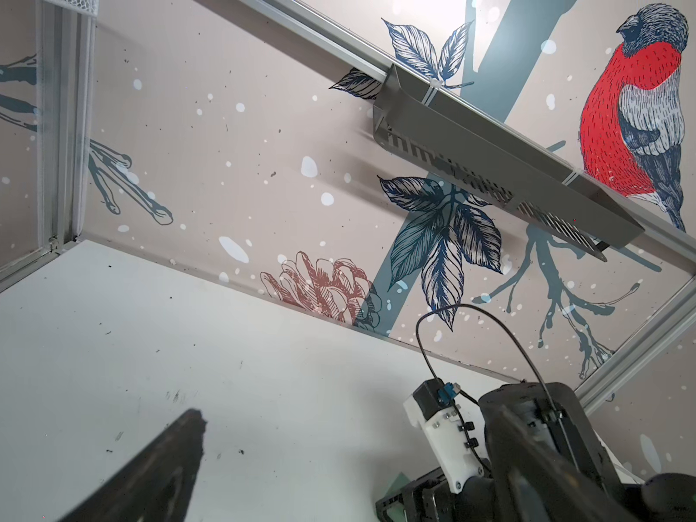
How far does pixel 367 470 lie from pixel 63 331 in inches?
15.89

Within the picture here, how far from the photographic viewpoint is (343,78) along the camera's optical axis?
0.448m

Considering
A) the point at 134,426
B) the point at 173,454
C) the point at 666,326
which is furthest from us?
the point at 666,326

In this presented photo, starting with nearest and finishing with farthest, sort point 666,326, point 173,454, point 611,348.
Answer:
point 173,454 < point 666,326 < point 611,348

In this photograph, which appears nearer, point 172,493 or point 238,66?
point 172,493

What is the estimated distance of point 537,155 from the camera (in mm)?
463

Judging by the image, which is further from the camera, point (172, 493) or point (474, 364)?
point (474, 364)

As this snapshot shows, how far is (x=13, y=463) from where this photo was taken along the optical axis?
0.246 m

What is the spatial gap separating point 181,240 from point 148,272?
0.081 m

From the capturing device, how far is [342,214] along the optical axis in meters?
0.546

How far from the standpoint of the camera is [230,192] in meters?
0.508

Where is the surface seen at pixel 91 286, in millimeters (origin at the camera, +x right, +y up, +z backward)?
(-363, -34, -410)

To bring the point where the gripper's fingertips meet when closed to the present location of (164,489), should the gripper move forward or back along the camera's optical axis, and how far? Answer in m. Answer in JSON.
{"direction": "back", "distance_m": 0.018}

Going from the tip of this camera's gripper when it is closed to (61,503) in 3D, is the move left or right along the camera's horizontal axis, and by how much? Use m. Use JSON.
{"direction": "left", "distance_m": 0.233}

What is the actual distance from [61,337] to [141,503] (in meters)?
0.399

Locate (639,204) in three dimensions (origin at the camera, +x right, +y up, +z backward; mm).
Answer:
(568, 103, -576)

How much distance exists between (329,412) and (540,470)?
1.277ft

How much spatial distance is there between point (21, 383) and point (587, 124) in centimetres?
83.9

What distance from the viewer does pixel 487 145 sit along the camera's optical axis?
338 millimetres

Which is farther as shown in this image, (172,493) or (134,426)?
(134,426)

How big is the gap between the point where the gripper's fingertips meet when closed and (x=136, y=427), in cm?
32.3

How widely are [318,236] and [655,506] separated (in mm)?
485

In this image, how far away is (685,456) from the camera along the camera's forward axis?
598 mm

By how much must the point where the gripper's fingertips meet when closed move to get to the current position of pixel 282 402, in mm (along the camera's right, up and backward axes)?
(-87, -130, -307)

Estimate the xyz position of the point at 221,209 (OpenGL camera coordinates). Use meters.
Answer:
(-0.226, 0.086, -0.520)

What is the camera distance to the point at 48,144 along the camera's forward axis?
420 mm

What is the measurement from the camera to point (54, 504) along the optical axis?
0.785 feet
